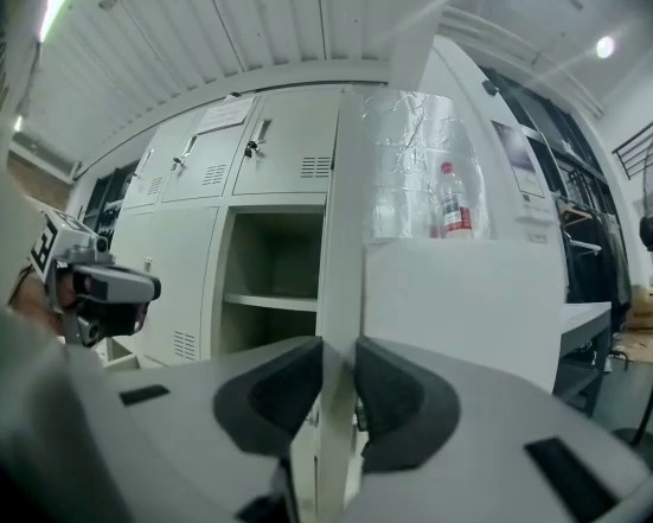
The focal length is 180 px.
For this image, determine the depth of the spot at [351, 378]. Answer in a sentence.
The z-distance from the camera to the spot at [351, 378] is 10.6cm.

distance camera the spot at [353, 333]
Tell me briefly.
From the lens, the spot at [353, 333] is about 10.5cm away.

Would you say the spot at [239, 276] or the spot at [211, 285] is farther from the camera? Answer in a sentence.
Ranking the spot at [239, 276] and the spot at [211, 285] by depth, the farther comes out as the spot at [239, 276].

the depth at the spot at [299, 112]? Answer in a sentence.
Seen from the camera, the spot at [299, 112] lies at a depth of 43.6cm.

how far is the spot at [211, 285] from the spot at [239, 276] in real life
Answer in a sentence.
A string stretched from the spot at [239, 276] to the spot at [211, 285] would measure 8.5cm.

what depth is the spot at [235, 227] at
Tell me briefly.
The depth of the spot at [235, 227] is 42.0cm.

